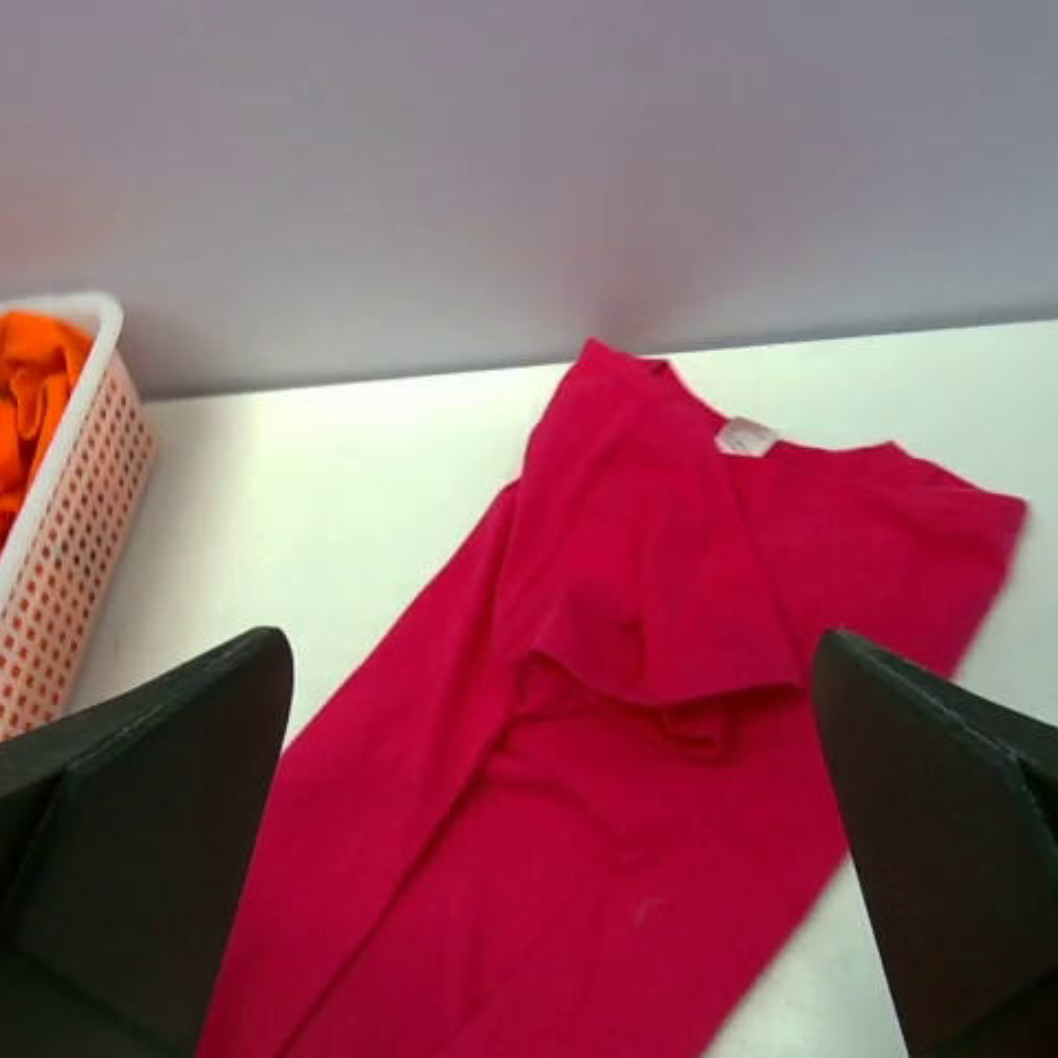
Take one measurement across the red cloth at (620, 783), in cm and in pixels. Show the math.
Real size ≈ 23.7 cm
Endpoints: (382, 644), (815, 898)
Size in the image = √((815 - 382)² + (898 - 644)²) = 502 px
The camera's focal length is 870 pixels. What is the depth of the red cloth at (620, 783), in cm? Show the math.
Depth = focal length · real size / size in the image = 870 · 23.7 / 502 = 41.1 cm
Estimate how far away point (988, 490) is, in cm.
41.4
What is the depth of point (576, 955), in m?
0.347
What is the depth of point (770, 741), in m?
0.373
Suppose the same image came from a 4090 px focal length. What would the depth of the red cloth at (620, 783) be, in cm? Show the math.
Depth = focal length · real size / size in the image = 4090 · 23.7 / 502 = 193.1 cm
